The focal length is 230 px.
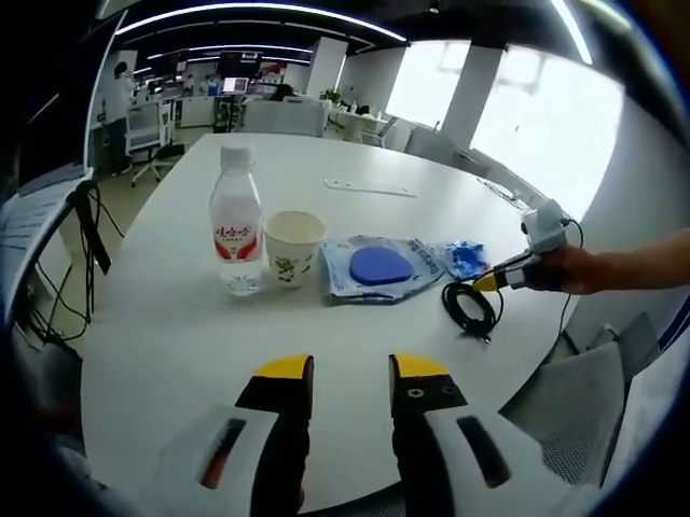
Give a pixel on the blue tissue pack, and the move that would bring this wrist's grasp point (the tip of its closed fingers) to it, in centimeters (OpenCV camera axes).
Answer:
(465,257), offset (23.9, -4.8, 30.9)

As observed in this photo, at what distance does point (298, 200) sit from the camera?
1.522 feet

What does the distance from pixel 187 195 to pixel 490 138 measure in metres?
3.107

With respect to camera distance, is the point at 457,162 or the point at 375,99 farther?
the point at 375,99

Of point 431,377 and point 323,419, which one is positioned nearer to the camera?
point 431,377

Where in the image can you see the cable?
(471,305)

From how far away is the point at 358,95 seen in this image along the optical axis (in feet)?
15.809

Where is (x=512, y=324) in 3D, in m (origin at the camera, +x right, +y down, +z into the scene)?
(0.300, 0.126, 0.333)

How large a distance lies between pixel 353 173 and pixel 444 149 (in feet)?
6.138

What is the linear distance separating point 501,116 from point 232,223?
3.159m

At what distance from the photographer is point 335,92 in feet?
9.852

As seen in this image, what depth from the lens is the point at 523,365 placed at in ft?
0.861

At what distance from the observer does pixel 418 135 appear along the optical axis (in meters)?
2.113

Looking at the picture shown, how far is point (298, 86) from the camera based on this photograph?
4.838 m

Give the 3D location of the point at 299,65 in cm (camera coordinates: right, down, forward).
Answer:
(-143.3, -522.7, 442.6)

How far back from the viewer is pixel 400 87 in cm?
353.2

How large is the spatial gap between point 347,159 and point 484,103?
105.78 inches

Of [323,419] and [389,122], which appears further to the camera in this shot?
[389,122]

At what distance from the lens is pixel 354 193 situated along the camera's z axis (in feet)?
1.848
